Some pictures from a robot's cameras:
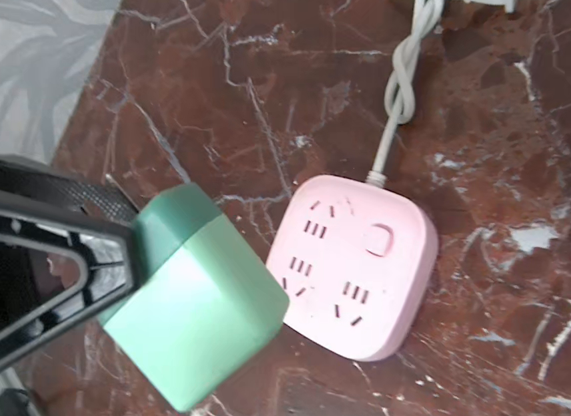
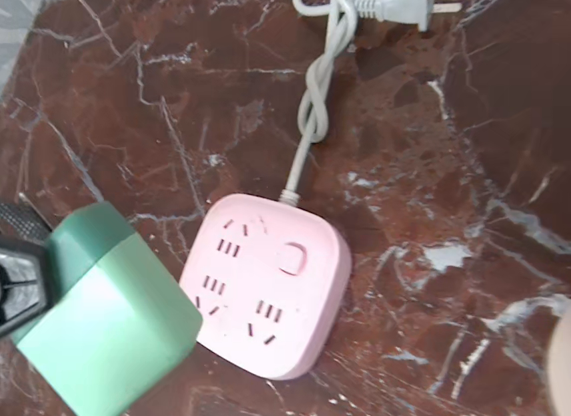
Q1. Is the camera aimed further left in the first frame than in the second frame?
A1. yes

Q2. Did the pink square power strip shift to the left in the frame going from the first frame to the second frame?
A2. yes

